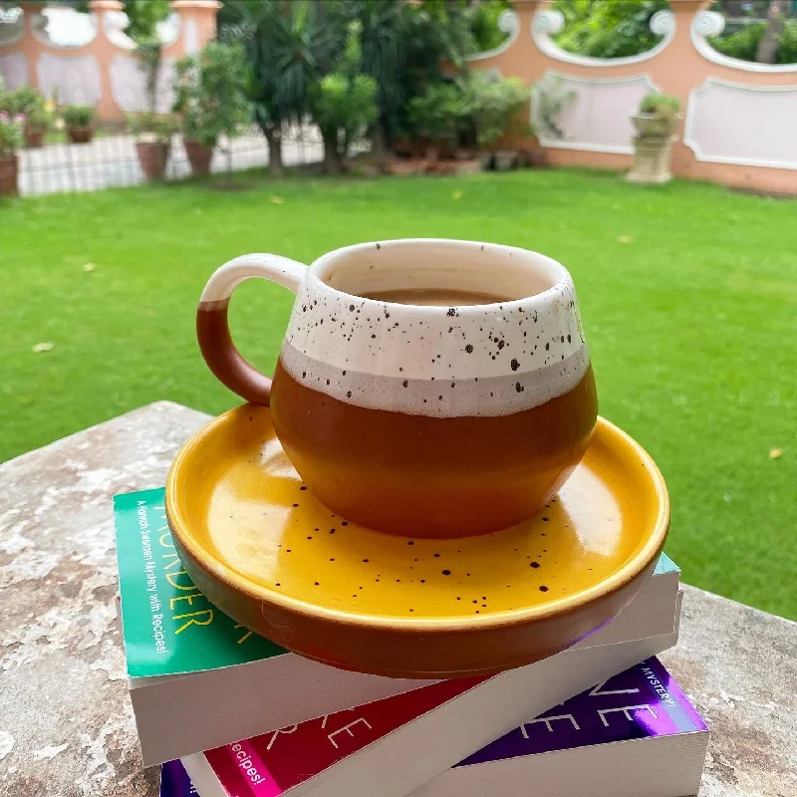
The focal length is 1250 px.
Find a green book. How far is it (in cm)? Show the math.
Location: (249, 668)
Edge pixels: (126, 649), (671, 633)
Size in pixels = sqrt((671 - 126)**2 + (649 - 633)**2) = 545 px
Real size ~ 16.1 cm
Distance = focal length * real size / size in pixels = 1250 * 16.1 / 545 = 36.9 cm
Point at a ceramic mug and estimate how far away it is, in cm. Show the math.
Location: (418, 380)
Edge pixels: (197, 320), (592, 427)
Size in pixels = sqrt((592 - 197)**2 + (427 - 320)**2) = 409 px
Real size ~ 12.2 cm
Distance = focal length * real size / size in pixels = 1250 * 12.2 / 409 = 37.3 cm
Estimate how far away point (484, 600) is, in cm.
36.3
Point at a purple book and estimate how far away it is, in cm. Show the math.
Location: (603, 716)
Edge pixels: (457, 764), (682, 694)
Size in pixels = sqrt((682 - 457)**2 + (764 - 694)**2) = 236 px
Real size ~ 7.4 cm
Distance = focal length * real size / size in pixels = 1250 * 7.4 / 236 = 39.2 cm
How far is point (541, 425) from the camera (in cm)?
37.0
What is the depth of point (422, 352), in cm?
36.0
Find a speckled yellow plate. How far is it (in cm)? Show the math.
Location: (409, 576)
Edge pixels: (178, 544), (649, 576)
Size in pixels = sqrt((649 - 178)**2 + (576 - 544)**2) = 472 px
Real size ~ 14.3 cm
Distance = focal length * real size / size in pixels = 1250 * 14.3 / 472 = 37.9 cm
